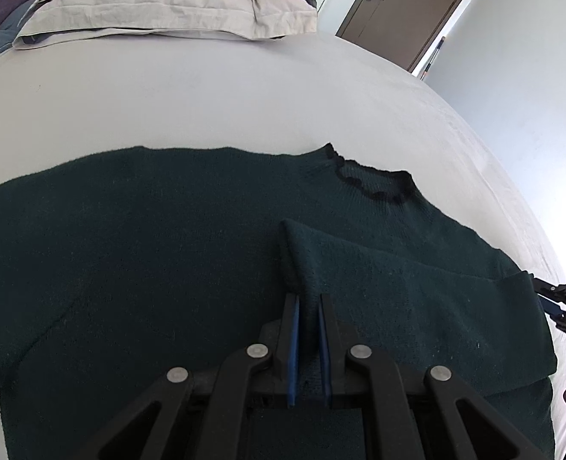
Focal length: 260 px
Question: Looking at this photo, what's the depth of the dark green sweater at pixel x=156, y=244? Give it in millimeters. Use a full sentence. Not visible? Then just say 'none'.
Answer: From the lens, the dark green sweater at pixel x=156, y=244 is about 126 millimetres away.

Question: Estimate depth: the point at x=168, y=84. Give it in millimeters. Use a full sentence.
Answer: From the viewpoint of this photo, the point at x=168, y=84 is 246 millimetres away.

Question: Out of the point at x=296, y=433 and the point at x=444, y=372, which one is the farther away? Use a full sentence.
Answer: Depth comparison of the point at x=296, y=433 and the point at x=444, y=372: the farther is the point at x=296, y=433.

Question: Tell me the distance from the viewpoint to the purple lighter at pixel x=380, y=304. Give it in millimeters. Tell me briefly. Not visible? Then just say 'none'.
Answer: none

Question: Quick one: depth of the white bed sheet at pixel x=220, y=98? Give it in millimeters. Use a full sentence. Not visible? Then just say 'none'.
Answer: By my estimate, the white bed sheet at pixel x=220, y=98 is 254 millimetres from the camera.

